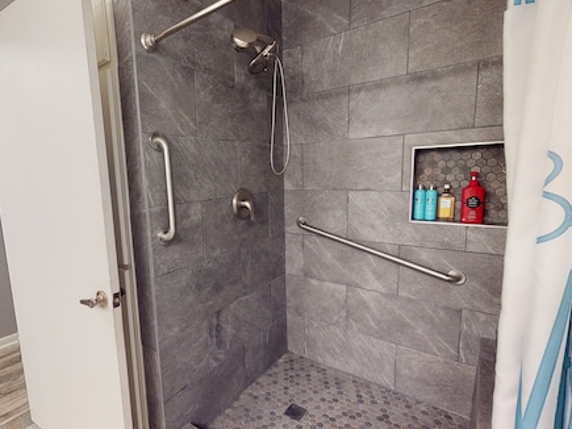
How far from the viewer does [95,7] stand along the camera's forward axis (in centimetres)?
110

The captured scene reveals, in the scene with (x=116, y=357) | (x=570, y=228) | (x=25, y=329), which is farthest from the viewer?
(x=25, y=329)

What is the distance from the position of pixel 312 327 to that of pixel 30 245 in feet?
5.33

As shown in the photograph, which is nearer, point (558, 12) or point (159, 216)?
point (558, 12)

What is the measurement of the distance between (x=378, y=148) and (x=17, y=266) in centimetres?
188

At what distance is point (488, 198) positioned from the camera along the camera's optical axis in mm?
1509

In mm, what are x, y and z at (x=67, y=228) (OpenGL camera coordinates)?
(-827, -52, -1030)

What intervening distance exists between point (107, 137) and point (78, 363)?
95 cm

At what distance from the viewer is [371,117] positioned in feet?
5.42

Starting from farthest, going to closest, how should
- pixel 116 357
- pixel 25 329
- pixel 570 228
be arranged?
pixel 25 329 > pixel 116 357 > pixel 570 228

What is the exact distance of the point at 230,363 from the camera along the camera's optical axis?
1.57 meters

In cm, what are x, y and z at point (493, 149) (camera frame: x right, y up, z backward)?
(92, 29, -149)

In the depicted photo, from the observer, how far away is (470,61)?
4.72 feet

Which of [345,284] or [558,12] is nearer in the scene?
[558,12]

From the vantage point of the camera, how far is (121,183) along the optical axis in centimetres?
112

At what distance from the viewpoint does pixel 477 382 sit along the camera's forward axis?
4.16 feet

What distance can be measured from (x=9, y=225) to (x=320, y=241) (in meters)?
1.63

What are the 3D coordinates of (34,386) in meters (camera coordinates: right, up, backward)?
(-1.31, -0.89, -1.38)

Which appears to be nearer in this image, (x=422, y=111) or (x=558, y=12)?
(x=558, y=12)

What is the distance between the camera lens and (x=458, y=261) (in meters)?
1.55

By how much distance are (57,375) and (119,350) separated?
22.0 inches

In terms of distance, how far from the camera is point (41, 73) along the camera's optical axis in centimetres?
97

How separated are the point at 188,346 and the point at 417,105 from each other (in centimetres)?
157
